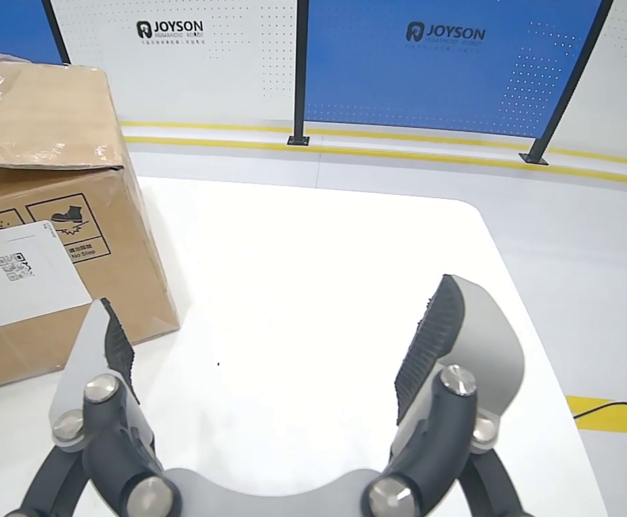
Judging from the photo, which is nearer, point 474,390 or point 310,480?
point 474,390

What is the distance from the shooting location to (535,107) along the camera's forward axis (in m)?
1.95

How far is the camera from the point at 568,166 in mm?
2000

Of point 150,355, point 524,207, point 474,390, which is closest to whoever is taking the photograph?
point 474,390

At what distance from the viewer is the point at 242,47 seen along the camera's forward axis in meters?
1.86

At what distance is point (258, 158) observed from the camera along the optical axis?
76.52 inches

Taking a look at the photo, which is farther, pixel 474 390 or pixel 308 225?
pixel 308 225

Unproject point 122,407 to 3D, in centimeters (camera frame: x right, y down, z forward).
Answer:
(-4.5, 3.6, 7.3)

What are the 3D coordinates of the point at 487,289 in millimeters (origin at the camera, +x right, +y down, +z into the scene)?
(184, 36, 358)

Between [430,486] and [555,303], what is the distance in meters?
1.49

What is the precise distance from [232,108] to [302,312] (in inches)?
84.20

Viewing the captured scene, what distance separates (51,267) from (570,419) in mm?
392

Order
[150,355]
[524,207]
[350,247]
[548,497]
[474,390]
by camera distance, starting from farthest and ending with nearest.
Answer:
[524,207]
[350,247]
[150,355]
[548,497]
[474,390]

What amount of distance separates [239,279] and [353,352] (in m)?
0.14

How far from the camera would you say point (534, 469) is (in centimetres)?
22.4

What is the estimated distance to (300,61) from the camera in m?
1.90

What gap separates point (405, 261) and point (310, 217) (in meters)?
0.14

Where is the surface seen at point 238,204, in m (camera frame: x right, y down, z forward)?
(-0.105, -0.070, 0.450)

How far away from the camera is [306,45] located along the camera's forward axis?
1847mm

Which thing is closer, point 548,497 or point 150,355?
point 548,497

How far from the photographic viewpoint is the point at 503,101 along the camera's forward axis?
1.94m

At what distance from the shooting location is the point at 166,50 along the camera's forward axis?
1.88 m

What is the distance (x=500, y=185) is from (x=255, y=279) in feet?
6.30
